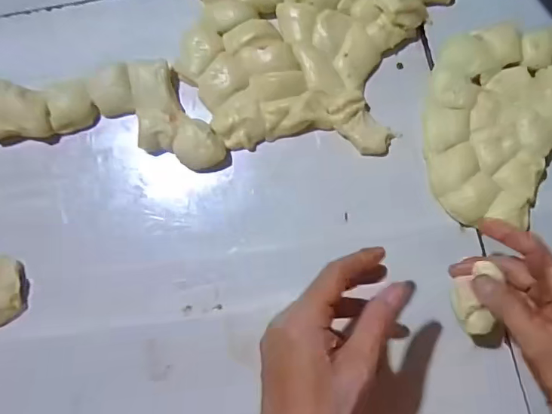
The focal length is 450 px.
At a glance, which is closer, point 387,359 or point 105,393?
point 387,359

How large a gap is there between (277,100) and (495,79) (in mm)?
201

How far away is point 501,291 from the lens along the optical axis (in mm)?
305

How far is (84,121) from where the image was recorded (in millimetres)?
439

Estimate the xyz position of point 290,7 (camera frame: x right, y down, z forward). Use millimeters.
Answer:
(16, -187, 422)

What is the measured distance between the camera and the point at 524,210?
1.188 feet

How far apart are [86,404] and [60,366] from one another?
4.1cm

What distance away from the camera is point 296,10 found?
1.380ft

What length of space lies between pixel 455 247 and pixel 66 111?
0.400 m

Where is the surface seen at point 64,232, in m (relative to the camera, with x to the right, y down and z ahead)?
(-0.181, 0.022, 0.448)

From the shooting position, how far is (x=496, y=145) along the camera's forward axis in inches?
14.67

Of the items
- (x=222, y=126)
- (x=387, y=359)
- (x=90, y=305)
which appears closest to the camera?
(x=387, y=359)

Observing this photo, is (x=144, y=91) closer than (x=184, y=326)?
Yes

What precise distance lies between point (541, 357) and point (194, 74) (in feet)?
1.196

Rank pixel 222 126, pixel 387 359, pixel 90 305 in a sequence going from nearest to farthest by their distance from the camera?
pixel 387 359, pixel 222 126, pixel 90 305

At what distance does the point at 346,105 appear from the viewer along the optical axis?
397 millimetres

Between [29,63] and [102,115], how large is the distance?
10.3cm

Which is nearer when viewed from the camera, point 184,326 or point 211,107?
point 211,107

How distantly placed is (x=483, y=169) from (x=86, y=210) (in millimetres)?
358

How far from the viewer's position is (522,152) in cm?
36.6

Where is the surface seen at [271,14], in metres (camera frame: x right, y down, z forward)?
(-0.001, -0.182, 0.429)

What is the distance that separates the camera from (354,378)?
26.8cm

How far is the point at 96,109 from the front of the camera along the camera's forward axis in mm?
439
